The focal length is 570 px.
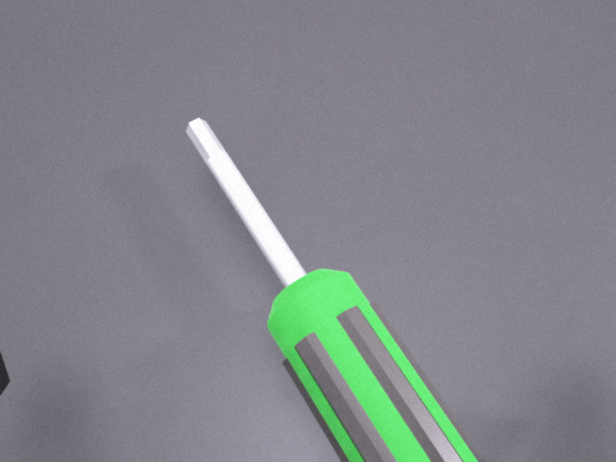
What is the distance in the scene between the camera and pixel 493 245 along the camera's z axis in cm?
11.9

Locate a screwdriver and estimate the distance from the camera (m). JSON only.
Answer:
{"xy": [343, 348], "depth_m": 0.092}

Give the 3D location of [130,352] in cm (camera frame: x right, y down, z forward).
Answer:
(-3.5, 2.4, 11.1)

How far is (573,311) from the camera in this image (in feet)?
0.372

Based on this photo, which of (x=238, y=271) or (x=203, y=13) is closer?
(x=238, y=271)

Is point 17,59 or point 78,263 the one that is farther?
point 17,59

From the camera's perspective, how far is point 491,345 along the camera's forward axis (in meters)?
0.111

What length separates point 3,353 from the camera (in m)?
0.111

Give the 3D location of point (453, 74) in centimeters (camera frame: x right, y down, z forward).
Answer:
(3.5, -3.8, 13.8)

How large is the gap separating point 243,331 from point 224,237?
0.021m

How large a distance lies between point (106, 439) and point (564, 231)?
3.96 inches

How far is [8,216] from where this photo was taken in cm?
12.4

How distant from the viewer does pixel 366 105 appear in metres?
0.134

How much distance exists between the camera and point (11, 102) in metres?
0.136

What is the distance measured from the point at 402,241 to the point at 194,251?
0.044 metres

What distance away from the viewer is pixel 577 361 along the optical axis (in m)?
0.109
